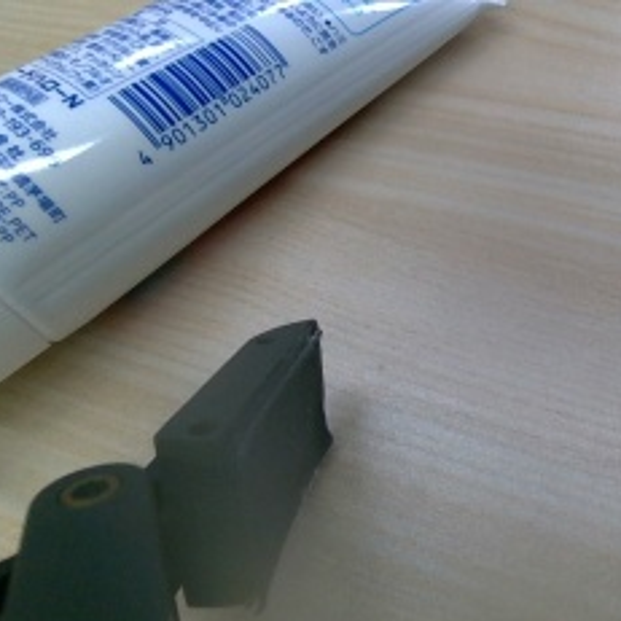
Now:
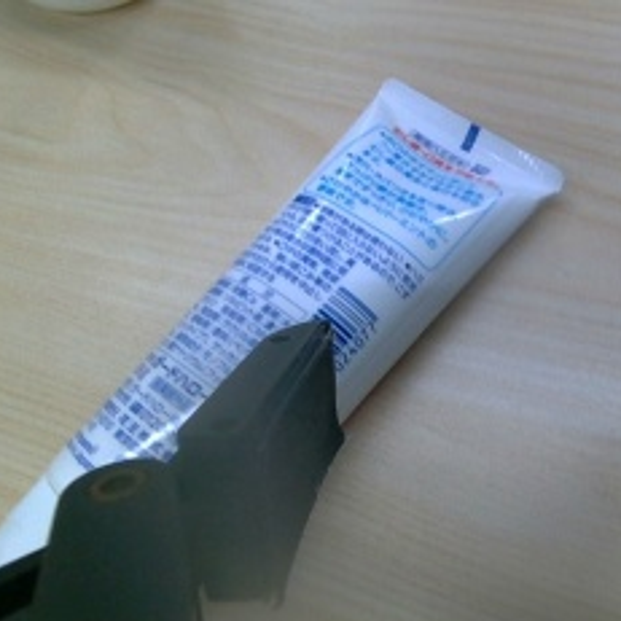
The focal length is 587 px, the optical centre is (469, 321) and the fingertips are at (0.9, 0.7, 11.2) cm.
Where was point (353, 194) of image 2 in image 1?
out of view
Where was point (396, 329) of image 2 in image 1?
[311, 86]
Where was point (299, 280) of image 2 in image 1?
[200, 16]
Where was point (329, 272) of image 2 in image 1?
[235, 13]
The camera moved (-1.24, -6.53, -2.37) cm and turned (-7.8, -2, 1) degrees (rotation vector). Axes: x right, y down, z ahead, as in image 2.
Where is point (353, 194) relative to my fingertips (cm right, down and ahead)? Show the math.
Same point in image 1: out of view, so can't triangulate
Depth by eye ≈ 14.5 cm
Right of the camera = (x - centre x) * depth / focal length = (353 - 469) * 14.5 / 587 = -2.9 cm
Down from the camera = (y - centre y) * depth / focal length = (194 - 321) * 14.5 / 587 = -3.1 cm
Offset = (right, down, depth) - fingertips = (-2.9, -3.1, 14.5) - (0.9, 0.7, 11.2) = (-3.8, -3.8, 3.3) cm
Between the fingers? no
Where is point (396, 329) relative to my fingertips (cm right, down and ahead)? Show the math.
Same point in image 1: (311, 86)
Lens distortion: small
Corrected for the turn = (311, 86) rotated by (7.8, 2, -1) degrees = (318, -7)
Shift in y = -7 - 329 = -336 px
Pixels from centre = -7 - 321 = -328 px
Depth = (focal length * move down - pixels from centre * move ahead) / shift = (587 * (-6.53) - (-328) * (-2.37)) / (-336) = (-3833.11 - 777.36) / (-336) = -4610.47 / (-336) = 13.7 cm
Right of the camera = (x - centre x) * depth / focal length = (396 - 469) * 13.7 / 587 = -1.7 cm
Down from the camera = (y - centre y) * depth / focal length = (329 - 321) * 13.7 / 587 = 0.2 cm
Offset = (right, down, depth) - fingertips = (-1.7, 0.2, 13.7) - (0.9, 0.7, 11.2) = (-2.6, -0.5, 2.5) cm
Between the fingers? no
